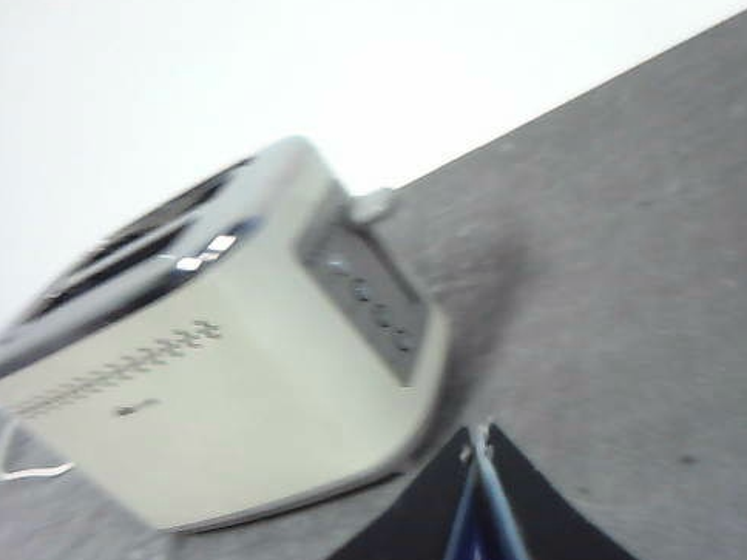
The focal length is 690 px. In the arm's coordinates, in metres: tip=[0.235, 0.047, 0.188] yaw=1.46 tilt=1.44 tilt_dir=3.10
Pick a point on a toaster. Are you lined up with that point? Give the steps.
Toaster: pixel (235, 364)
Spot straight below the gripper: below the image
Error right in the image ~ -0.167 m
Error up in the image ~ 0.206 m
Image right, in the arm's axes = (cos(yaw), sin(yaw)) = (cos(1.46), sin(1.46)) = (0.111, 0.994)
Image up, in the arm's axes = (-sin(yaw), cos(yaw)) = (-0.994, 0.111)
Move = error right * image right + error up * image up = -0.167 * (0.111, 0.994) + 0.206 * (-0.994, 0.111) = (-0.223, -0.143) m
Target = tip + move = (0.235, 0.047) + (-0.223, -0.143) = (0.012, -0.096) m
Distance to move = sqrt((-0.223)**2 + (-0.143)**2) = 0.265 m
Lined up (within 0.02 m)? 0.265 >= 0.02, so no
